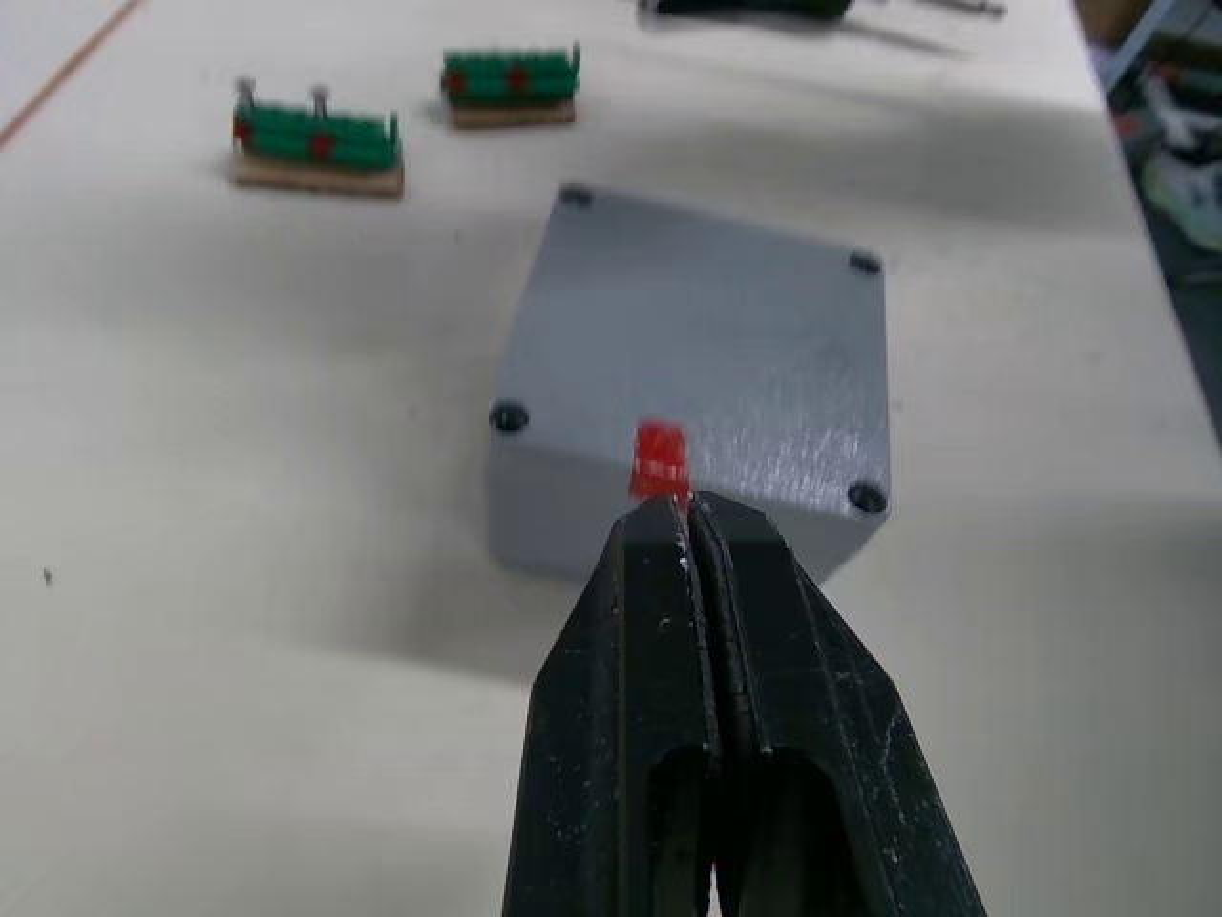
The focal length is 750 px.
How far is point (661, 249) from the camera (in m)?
0.160
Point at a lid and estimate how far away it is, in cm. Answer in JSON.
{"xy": [716, 362], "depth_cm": 14.7}
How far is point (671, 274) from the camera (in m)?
0.157
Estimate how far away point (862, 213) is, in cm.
26.2
